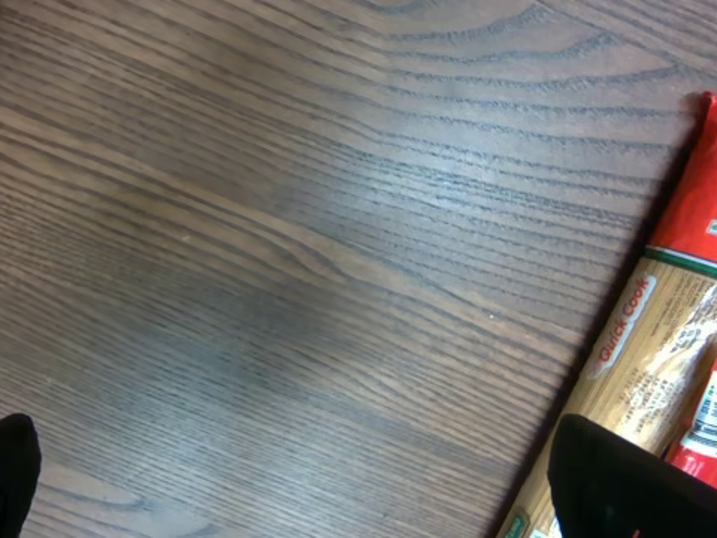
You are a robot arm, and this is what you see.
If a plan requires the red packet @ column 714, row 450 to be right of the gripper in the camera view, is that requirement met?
yes
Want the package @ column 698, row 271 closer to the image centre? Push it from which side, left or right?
right
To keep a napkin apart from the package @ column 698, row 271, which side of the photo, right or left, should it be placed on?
left
